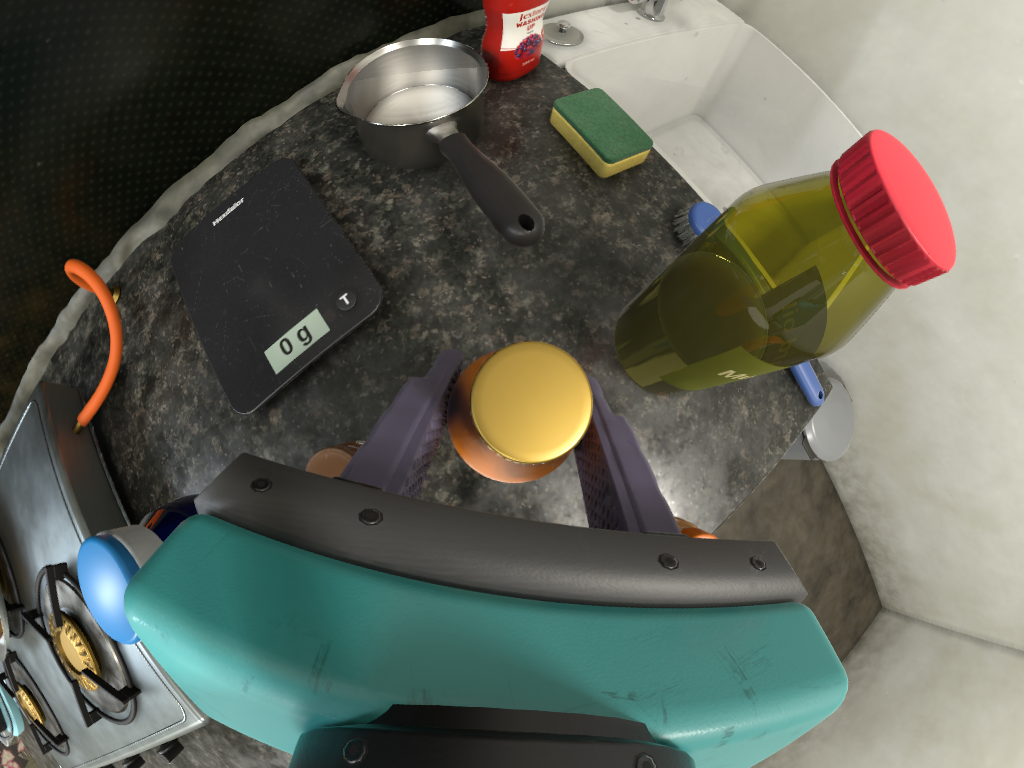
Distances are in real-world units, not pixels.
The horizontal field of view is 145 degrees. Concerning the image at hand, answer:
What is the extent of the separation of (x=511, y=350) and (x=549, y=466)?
62 mm

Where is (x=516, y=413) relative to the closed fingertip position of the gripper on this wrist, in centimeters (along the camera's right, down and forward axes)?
(-0.1, 0.8, -9.8)

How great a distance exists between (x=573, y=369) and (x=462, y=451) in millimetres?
67

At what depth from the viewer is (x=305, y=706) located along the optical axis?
0.114ft

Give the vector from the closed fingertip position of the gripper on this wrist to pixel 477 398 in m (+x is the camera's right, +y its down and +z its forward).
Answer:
(-0.012, 0.004, -0.098)

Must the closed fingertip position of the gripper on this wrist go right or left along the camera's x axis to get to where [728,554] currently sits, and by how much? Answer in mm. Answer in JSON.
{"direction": "right", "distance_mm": 45}

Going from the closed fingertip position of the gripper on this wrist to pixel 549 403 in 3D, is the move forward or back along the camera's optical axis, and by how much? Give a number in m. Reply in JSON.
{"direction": "back", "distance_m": 0.097}

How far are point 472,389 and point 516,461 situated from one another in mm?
23

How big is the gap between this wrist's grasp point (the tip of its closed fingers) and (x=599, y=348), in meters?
0.150

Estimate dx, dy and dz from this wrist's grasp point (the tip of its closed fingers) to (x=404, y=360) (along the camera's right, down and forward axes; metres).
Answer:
(-0.091, -0.019, 0.115)

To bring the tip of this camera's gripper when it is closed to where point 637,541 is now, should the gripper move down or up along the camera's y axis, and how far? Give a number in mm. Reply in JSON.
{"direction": "down", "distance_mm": 33}

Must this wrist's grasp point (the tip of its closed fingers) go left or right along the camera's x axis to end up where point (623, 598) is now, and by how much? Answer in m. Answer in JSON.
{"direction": "right", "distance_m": 0.017}

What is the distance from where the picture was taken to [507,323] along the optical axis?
33.3cm

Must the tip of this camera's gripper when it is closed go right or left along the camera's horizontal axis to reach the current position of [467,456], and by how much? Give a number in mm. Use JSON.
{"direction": "left", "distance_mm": 20}

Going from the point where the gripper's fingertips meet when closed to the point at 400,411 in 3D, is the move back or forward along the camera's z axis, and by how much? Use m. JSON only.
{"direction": "back", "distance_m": 0.078}

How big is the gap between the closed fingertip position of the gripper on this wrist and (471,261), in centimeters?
17.2

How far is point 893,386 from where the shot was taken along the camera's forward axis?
804 millimetres

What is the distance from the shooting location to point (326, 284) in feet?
1.014

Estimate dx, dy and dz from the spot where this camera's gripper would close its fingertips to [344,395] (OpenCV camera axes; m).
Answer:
(-0.141, 0.010, 0.108)

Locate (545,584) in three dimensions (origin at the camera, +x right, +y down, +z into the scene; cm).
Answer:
(0.6, 3.4, 6.2)
